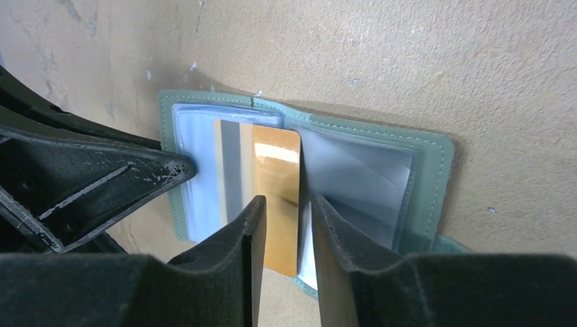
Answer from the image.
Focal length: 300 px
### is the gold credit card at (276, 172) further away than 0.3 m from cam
no

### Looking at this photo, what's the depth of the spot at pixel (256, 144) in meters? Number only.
0.16

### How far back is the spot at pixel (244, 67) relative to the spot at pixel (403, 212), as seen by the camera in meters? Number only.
0.04

